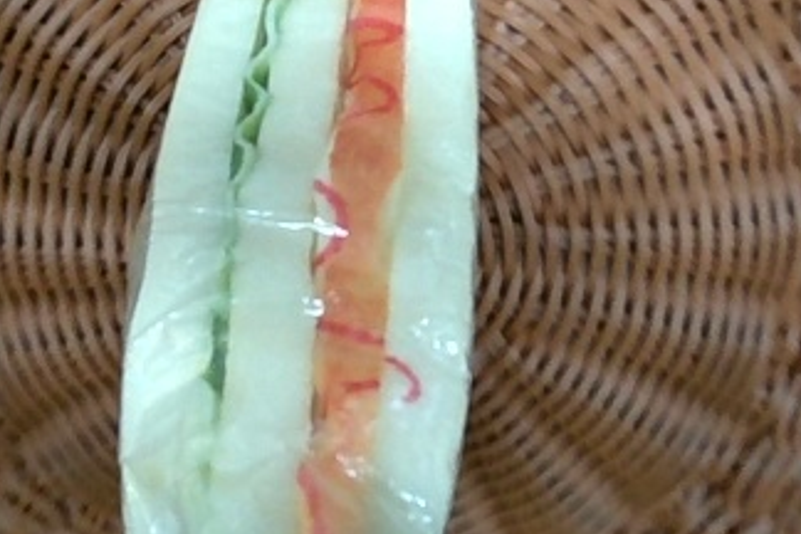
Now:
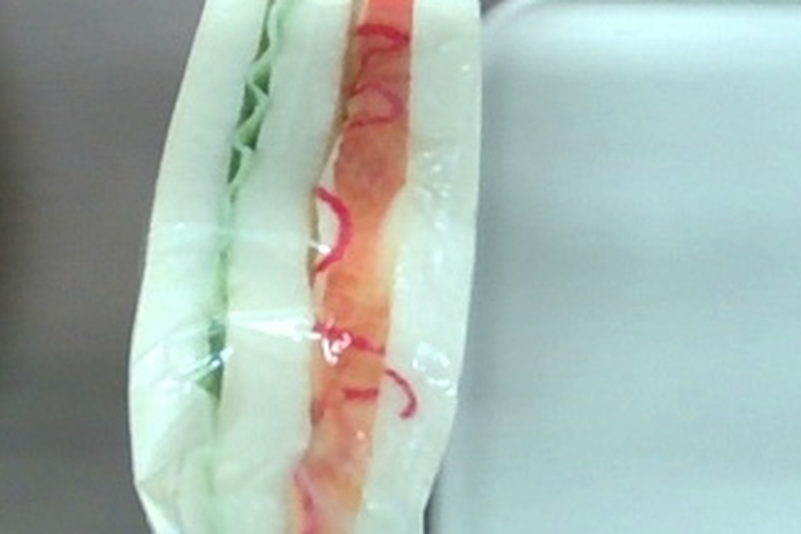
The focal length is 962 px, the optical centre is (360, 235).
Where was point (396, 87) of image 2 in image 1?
moved
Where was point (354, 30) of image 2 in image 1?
moved
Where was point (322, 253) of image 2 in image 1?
moved
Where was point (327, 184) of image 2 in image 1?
moved
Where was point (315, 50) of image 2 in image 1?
moved
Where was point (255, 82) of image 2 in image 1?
moved
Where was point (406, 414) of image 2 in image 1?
moved
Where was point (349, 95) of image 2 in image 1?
moved
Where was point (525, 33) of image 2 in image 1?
out of view
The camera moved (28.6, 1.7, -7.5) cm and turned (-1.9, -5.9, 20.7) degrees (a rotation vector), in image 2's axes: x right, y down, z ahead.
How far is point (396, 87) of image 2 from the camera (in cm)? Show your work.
In image 1: it moved, so can't triangulate
Depth by eye ≈ 15.5 cm
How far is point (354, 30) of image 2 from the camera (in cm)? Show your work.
In image 1: it moved, so can't triangulate
Depth by eye ≈ 16.5 cm
